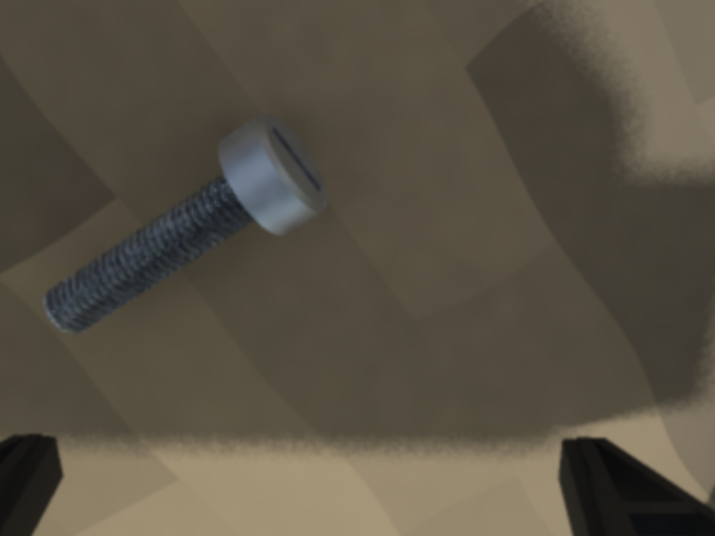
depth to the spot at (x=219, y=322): 10.6 centimetres
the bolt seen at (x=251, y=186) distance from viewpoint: 8.5 centimetres
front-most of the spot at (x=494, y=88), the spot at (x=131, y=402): the spot at (x=494, y=88)
